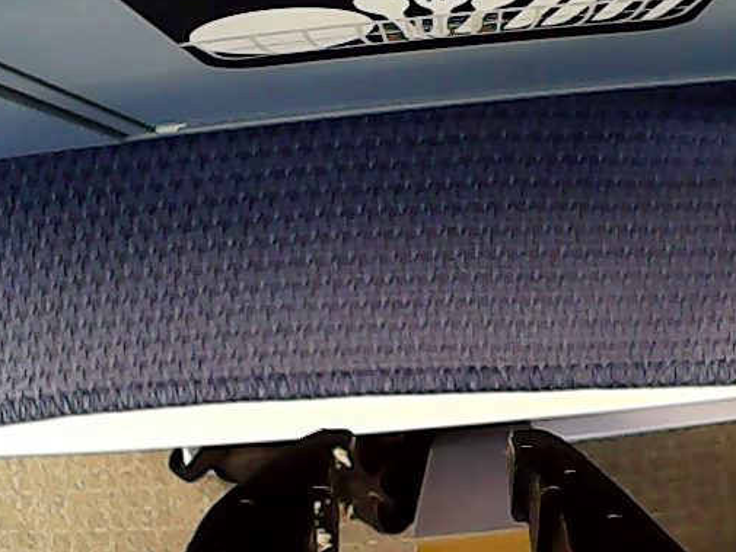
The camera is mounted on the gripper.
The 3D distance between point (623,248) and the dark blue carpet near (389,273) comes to six centimetres.
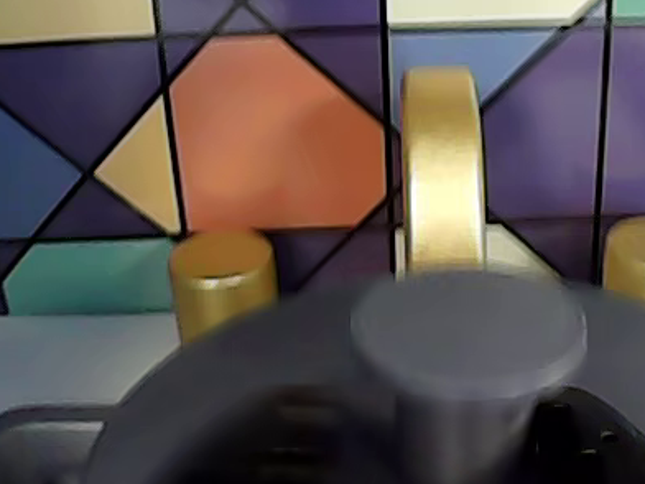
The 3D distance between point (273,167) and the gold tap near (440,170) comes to ten centimetres.
